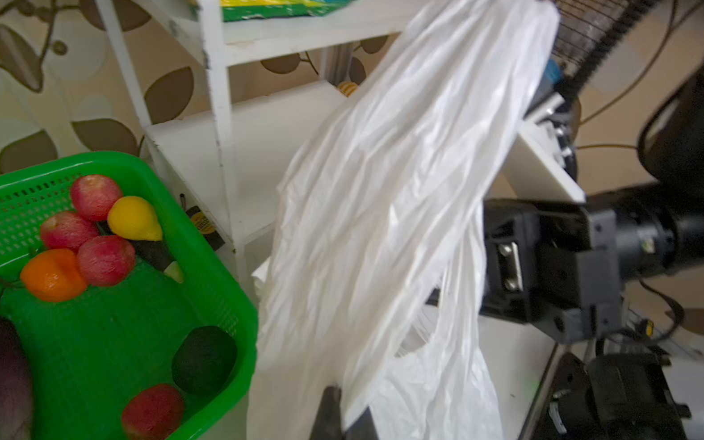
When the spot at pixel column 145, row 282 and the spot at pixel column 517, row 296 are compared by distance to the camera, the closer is the spot at pixel column 517, row 296.
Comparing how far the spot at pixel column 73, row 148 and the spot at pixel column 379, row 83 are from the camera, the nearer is the spot at pixel column 379, row 83.
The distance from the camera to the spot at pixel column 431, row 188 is 82 mm.
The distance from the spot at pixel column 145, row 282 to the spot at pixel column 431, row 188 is 450 mm.
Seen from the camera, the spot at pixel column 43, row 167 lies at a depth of 370 mm.
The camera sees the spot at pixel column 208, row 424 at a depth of 255 mm.
